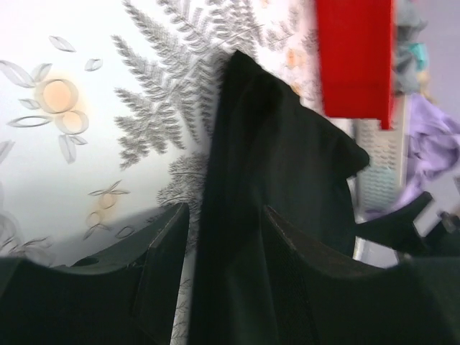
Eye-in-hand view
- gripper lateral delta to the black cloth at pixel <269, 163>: 3.0 cm to the right
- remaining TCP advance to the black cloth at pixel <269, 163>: 4.0 cm
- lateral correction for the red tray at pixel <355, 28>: Right
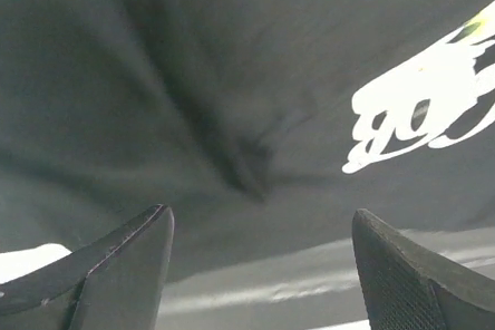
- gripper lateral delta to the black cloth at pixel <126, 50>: 4.8 cm to the left
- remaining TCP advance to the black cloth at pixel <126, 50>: 4.9 cm
